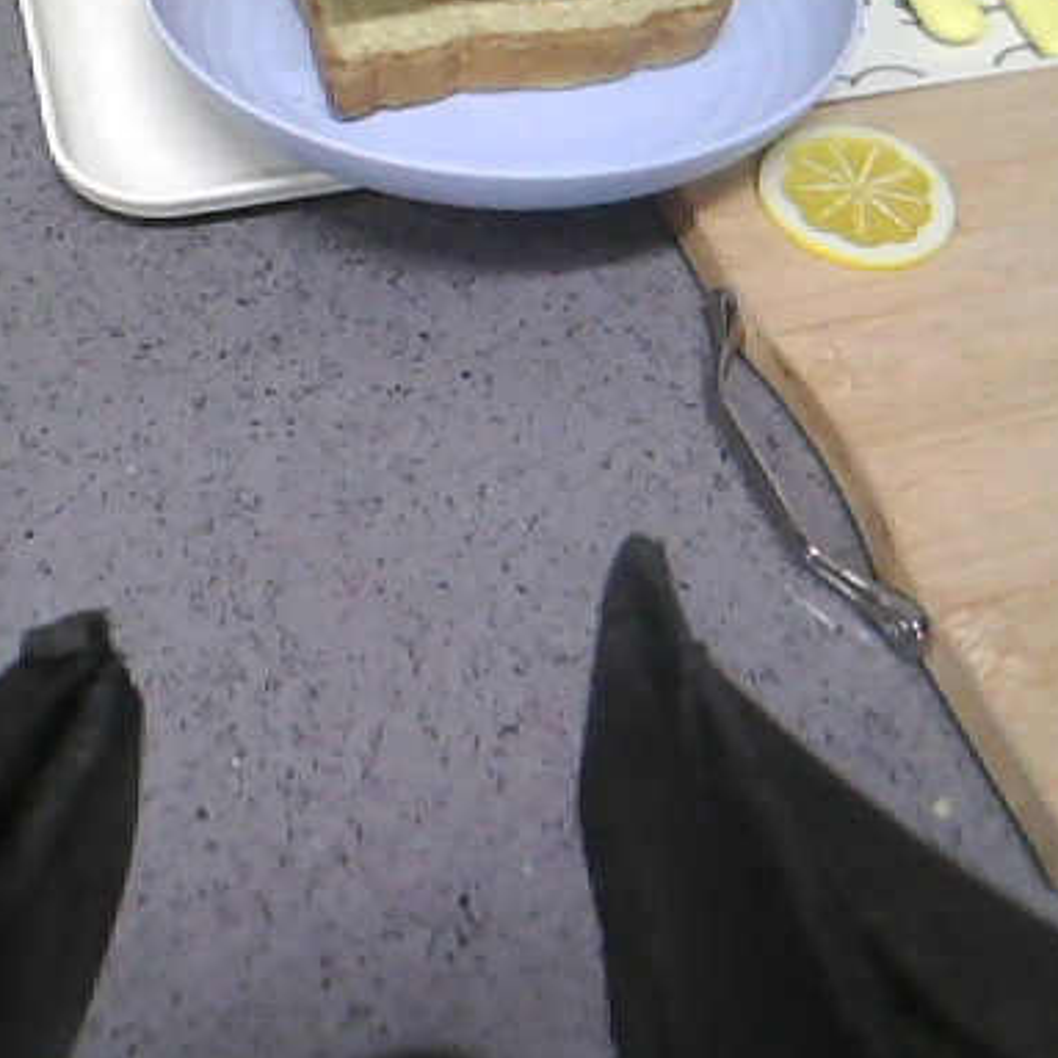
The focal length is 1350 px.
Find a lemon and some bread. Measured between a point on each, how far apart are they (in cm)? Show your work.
Lemon: pixel (849, 191), depth ≈ 40.5 cm
Bread: pixel (390, 48), depth ≈ 40.3 cm
Offset across the image ≈ 14.3 cm
Depth offset = 40.5 - 40.3 = 0.2 cm
Total distance = sqrt(offset across the image^2 + depth offset^2) = sqrt(14.3^2 + 0.2^2) = 14.3 cm
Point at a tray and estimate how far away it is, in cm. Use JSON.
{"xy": [139, 139], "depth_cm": 42.4}
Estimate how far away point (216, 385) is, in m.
0.373
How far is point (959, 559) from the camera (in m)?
0.332
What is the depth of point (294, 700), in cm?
31.9
